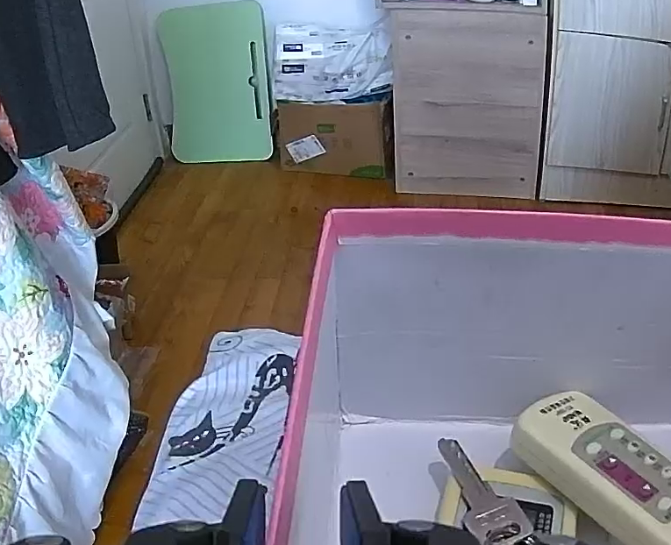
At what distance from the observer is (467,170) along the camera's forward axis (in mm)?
2011

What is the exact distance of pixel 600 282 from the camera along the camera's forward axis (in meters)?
0.247

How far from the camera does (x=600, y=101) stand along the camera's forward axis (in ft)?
5.853

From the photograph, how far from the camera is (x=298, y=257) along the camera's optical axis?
1.814 meters

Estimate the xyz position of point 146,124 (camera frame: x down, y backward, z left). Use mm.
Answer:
(-543, -2251, 673)

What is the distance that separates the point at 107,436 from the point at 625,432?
0.990 m

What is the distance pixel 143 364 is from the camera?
144.4cm

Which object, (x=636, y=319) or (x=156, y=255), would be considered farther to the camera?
(x=156, y=255)

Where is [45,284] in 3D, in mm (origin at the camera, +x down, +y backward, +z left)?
(12, -968, 460)

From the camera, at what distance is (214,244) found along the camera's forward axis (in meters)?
1.892

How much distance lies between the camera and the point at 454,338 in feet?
0.884

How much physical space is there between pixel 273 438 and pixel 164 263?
5.221ft

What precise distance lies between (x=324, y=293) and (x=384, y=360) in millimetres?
62

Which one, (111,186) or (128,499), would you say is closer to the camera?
(128,499)

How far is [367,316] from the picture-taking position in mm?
267

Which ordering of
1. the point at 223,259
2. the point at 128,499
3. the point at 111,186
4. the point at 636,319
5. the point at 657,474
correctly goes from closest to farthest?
the point at 657,474 → the point at 636,319 → the point at 128,499 → the point at 223,259 → the point at 111,186

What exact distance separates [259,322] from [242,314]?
56mm

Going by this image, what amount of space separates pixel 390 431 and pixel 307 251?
155.1cm

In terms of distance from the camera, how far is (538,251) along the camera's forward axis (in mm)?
243

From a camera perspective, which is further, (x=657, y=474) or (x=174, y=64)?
(x=174, y=64)

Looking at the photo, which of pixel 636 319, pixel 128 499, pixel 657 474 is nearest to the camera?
pixel 657 474

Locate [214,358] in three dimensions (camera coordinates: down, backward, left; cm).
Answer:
(4.5, -34.0, 6.4)

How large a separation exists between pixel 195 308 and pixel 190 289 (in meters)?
0.091
